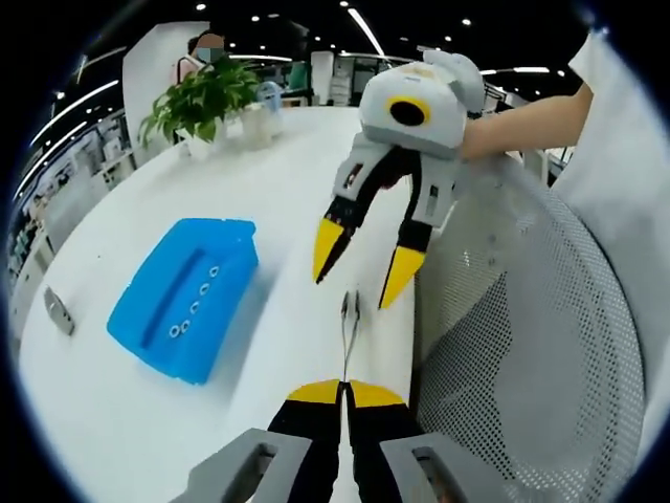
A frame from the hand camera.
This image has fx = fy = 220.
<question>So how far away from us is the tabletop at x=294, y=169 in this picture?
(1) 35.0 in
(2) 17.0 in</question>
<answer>(2)</answer>
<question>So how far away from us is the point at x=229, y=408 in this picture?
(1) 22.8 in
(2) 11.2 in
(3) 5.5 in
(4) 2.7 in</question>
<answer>(3)</answer>
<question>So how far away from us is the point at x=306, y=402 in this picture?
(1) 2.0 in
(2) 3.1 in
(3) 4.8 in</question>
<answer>(2)</answer>
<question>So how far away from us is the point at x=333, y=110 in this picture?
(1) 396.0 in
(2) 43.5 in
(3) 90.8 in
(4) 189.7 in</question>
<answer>(2)</answer>
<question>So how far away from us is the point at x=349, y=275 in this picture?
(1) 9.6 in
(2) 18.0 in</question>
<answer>(1)</answer>
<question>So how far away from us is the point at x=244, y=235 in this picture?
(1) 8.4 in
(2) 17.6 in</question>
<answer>(1)</answer>
